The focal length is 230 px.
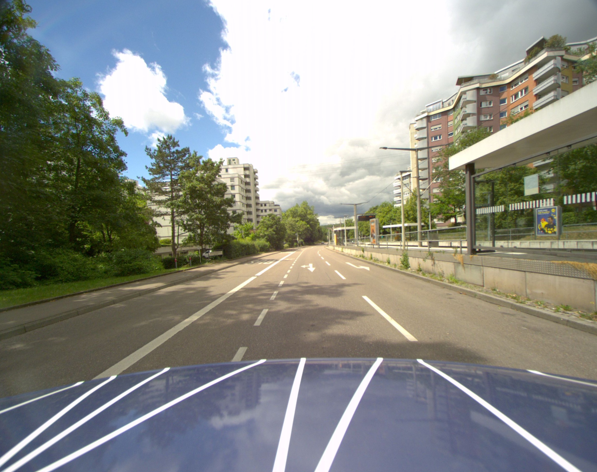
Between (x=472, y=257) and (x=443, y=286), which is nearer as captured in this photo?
(x=472, y=257)

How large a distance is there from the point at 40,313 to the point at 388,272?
12.5m

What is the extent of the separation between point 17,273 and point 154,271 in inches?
210

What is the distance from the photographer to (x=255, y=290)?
27.2 ft

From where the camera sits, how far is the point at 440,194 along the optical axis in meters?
49.7

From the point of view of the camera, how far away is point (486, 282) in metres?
5.96

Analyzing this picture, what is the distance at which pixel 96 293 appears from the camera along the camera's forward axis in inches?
322

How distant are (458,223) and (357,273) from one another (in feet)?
171

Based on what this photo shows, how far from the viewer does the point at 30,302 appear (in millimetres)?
6763

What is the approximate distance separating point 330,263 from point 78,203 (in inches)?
654

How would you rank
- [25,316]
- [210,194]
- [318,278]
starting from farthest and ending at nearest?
[210,194] > [318,278] > [25,316]

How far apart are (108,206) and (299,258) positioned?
15903 mm

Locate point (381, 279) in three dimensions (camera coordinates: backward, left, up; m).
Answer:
(-9.62, -3.60, -1.86)

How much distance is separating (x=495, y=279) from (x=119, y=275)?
1692cm

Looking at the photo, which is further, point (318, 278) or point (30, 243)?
point (30, 243)

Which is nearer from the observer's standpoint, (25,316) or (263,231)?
(25,316)

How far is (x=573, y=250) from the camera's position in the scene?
37.0 ft

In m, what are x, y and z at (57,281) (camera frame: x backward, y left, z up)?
(-11.45, 11.90, -2.28)

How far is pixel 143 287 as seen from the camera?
30.8 ft

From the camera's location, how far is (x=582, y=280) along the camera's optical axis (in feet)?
12.5

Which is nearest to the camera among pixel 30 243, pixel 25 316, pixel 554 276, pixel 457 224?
pixel 554 276

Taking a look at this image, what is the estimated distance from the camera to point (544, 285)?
14.7 ft

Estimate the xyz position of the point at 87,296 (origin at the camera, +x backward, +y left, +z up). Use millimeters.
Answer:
(-7784, 7125, -2047)
